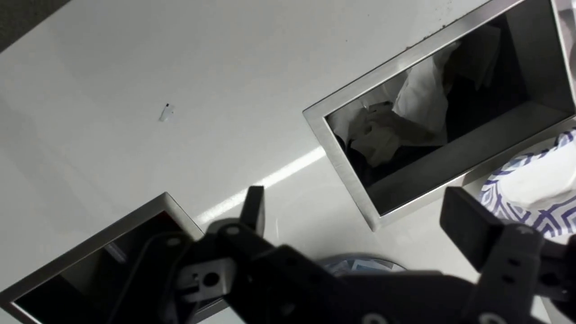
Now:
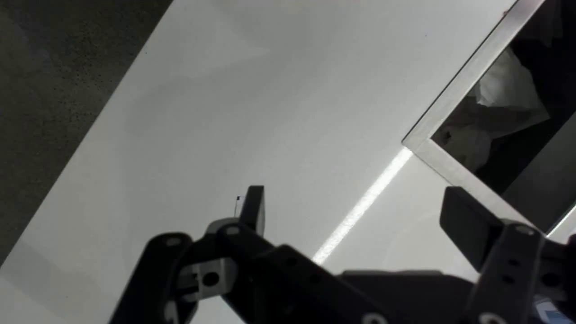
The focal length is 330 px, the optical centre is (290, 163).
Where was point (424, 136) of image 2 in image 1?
[319, 114]
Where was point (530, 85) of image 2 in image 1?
[442, 113]
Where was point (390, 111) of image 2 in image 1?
[302, 85]
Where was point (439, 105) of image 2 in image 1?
[339, 95]
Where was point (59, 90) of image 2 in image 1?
out of view
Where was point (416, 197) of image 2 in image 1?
[300, 155]
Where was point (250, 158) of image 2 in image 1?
[186, 78]
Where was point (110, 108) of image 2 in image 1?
out of view
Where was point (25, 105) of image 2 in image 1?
out of view
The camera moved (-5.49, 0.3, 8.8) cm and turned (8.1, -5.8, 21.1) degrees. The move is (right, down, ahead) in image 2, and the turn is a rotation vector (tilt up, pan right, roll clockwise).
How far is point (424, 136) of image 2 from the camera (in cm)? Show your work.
Match in image 1: (319, 114)
Lens distortion: small
Corrected for the turn = (319, 114) rotated by (-8.1, 5.8, -21.1) degrees = (341, 147)
Disparity in x = 341 - 424 = -83 px
Pixels from centre = 341 - 290 = 51 px
Depth = (focal length * move right - pixels from centre * move ahead) / disparity = (330 * (-5.49) - 51 * 8.8) / (-83) = (-1811.7 - 448.8) / (-83) = -2260.5 / (-83) = 27.2 cm
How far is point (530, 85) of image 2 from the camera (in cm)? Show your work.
Match in image 1: (442, 113)
Lens distortion: small
Corrected for the turn = (442, 113) rotated by (-8.1, 5.8, -21.1) degrees = (459, 99)
Disparity in x = 459 - 530 = -71 px
Pixels from centre = 459 - 290 = 169 px
Depth = (focal length * move right - pixels from centre * move ahead) / disparity = (330 * (-5.49) - 169 * 8.8) / (-71) = (-1811.7 - 1487.2) / (-71) = -3298.9 / (-71) = 46.5 cm
